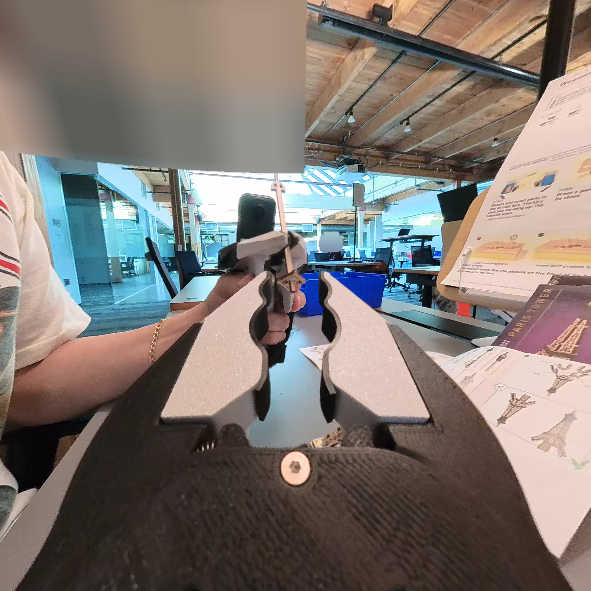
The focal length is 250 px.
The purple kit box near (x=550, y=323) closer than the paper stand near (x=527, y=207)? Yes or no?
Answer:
Yes
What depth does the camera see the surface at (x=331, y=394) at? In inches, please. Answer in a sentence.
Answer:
I'd estimate 2.8 inches.
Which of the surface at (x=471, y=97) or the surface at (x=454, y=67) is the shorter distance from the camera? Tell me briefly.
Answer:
Closer: the surface at (x=454, y=67)
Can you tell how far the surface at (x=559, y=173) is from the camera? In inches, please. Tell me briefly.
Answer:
Close to 14.5 inches.
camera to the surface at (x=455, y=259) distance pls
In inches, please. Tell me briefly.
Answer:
Around 18.1 inches.
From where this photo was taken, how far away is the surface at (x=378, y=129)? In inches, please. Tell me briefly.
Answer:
182.8 inches from the camera.
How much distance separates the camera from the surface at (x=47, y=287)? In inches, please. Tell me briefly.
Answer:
Around 11.7 inches.
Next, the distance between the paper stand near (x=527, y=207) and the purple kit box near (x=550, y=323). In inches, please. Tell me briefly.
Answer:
About 8.7 inches, straight-line.
